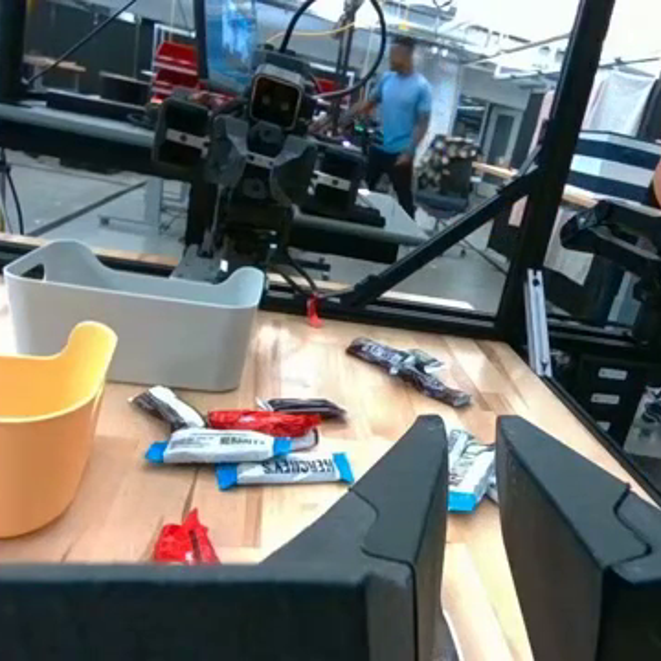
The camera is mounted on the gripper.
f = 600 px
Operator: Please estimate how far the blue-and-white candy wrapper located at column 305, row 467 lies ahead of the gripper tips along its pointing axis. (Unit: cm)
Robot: 25.0
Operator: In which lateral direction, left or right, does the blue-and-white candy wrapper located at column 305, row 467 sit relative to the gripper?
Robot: left
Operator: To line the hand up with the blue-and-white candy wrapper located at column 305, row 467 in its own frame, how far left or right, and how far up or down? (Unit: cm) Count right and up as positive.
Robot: -8.7, -16.5
